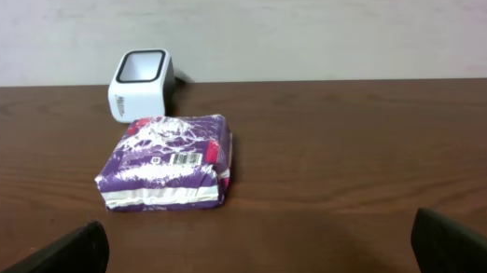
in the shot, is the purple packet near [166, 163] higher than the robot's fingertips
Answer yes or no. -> Yes.
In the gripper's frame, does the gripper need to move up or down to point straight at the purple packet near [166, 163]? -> In gripper coordinates, pointing straight at the purple packet near [166, 163] requires the gripper to move down.
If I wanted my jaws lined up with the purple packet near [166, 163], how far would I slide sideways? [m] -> It comes to 0.09 m to the left.
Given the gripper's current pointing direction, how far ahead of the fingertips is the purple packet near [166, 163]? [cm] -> That'd be 19 cm.
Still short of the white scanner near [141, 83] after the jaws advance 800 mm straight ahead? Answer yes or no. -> No
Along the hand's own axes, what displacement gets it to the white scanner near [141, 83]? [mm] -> Move the gripper 176 mm to the left, 56 mm down and 389 mm forward.
